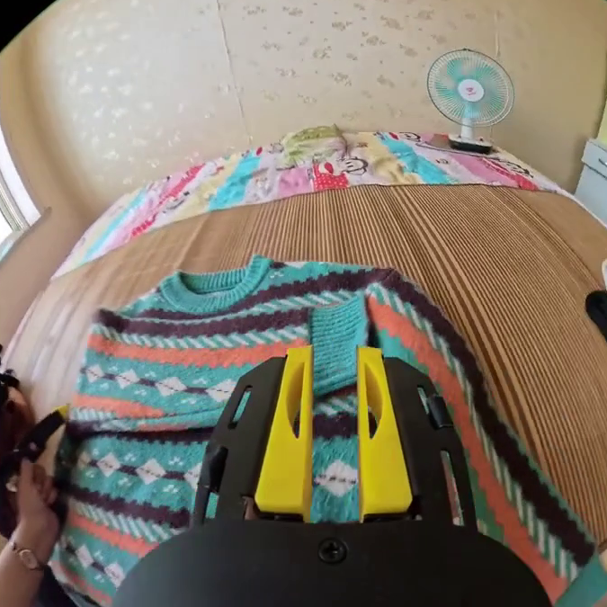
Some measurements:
- camera to the surface at [194, 413] distance pls
[cm] Just the number.
= 27.0
- Is the surface at [335, 389] nearer to the point the photo was taken from than the surface at [406, 483]?
= No.
- What's the camera depth reading for the surface at [157, 200], in cm? Just the number.
= 102.0
- Measure how far the surface at [359, 278] and the surface at [221, 279] are from each other. [cm] Just the number.
= 24.5
- At what distance from the camera does the surface at [221, 279] appear, in cm? Just the number.
= 44.8
- Does the surface at [359, 278] sit beyond the 60 cm mark from the camera?
= No.
- Guess how far the surface at [176, 227] is from the lens. [cm] Just the number.
= 71.8
